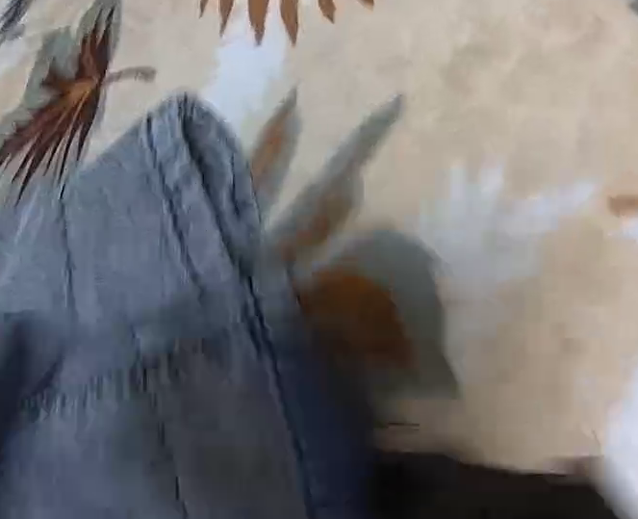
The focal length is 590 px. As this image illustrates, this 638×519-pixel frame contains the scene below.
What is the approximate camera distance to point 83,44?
0.316 meters

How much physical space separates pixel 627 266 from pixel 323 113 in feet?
0.439

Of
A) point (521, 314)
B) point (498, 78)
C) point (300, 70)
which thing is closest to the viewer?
point (521, 314)

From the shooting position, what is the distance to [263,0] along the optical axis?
0.885ft

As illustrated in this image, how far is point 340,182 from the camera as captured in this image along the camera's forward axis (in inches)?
8.82

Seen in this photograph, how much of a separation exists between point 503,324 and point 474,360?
14mm

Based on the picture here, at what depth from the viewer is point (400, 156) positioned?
0.708ft

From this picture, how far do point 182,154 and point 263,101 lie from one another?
43 millimetres

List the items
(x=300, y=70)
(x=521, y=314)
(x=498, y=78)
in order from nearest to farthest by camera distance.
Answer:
(x=521, y=314) → (x=498, y=78) → (x=300, y=70)

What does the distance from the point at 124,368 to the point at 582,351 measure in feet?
0.515

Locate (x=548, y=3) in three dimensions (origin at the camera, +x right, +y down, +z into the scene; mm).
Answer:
(97, -94, 207)

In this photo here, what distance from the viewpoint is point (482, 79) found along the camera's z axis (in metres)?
0.210

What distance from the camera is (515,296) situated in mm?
183

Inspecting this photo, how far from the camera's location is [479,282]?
0.190m

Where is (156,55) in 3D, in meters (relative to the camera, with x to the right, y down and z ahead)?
(-0.083, -0.107, 0.288)

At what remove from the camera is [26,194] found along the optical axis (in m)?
0.301

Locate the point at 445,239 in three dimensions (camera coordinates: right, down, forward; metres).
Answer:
(0.043, -0.006, 0.199)

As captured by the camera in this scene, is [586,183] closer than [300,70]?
Yes

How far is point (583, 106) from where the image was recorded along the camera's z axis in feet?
0.626

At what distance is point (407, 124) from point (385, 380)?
0.093 metres

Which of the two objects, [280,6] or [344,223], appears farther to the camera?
[280,6]

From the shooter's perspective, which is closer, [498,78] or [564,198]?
[564,198]
